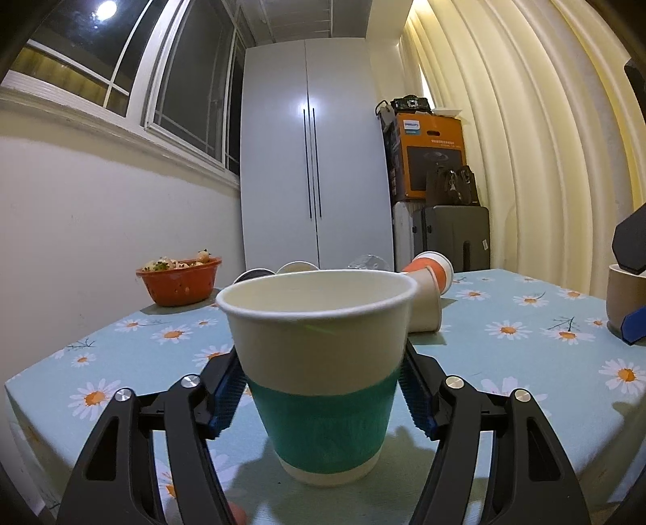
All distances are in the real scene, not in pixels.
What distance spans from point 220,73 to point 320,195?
1.169 meters

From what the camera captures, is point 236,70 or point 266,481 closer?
point 266,481

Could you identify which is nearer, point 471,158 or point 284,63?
point 471,158

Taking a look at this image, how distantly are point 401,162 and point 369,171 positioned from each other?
0.276 m

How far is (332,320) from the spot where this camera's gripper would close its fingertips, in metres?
0.075

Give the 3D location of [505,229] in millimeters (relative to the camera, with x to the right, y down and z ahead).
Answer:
(897, -201, 985)

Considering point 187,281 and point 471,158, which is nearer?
point 187,281

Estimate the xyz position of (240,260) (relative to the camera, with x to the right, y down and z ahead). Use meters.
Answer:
(-0.572, -0.068, 1.634)

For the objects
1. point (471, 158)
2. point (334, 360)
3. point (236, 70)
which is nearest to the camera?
point (334, 360)

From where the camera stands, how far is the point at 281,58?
1430mm

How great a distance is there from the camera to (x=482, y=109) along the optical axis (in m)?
0.917

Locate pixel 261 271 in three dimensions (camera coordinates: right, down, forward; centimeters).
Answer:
(-7.1, 0.2, 27.7)

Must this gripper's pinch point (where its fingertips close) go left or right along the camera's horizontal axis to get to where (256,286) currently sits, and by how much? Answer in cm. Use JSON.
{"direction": "left", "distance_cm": 3.0}

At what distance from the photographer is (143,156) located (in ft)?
2.085

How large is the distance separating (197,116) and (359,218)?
1201 millimetres

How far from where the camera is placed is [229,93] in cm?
134.2

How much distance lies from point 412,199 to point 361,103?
83.2cm

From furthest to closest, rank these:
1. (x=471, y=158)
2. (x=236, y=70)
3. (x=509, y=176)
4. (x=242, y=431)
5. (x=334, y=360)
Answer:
(x=236, y=70) → (x=471, y=158) → (x=509, y=176) → (x=242, y=431) → (x=334, y=360)

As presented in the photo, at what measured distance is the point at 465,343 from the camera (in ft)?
0.681

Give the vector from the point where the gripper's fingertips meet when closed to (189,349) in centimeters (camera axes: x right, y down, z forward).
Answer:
(-14.5, 5.1, 10.2)

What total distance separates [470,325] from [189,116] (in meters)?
1.423

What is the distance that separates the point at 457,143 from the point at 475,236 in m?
0.624

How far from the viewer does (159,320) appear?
32.6 cm

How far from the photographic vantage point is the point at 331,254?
1649 millimetres

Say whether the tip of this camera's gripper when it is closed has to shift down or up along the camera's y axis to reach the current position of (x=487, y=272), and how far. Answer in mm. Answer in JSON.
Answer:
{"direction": "up", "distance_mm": 31}

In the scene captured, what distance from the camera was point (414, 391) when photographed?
80mm

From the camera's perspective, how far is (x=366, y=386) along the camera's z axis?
0.225 ft
